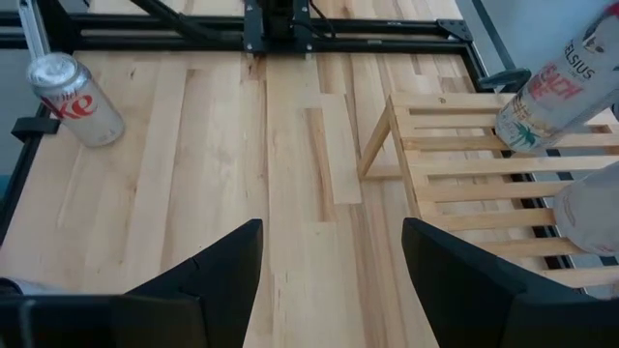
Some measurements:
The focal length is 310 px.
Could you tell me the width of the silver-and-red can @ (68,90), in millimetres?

Looks like 65 millimetres.

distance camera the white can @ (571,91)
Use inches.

The depth is 9.4 inches.

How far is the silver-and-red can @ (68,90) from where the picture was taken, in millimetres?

I'd say 371 millimetres.

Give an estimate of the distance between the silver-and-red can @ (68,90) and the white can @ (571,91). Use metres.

Somewhere around 0.507 metres.

